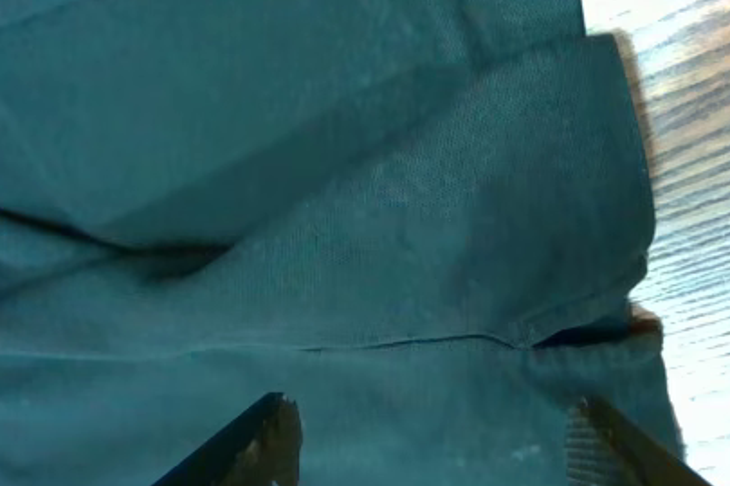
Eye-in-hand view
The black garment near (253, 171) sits 135mm from the gripper's fingertips.
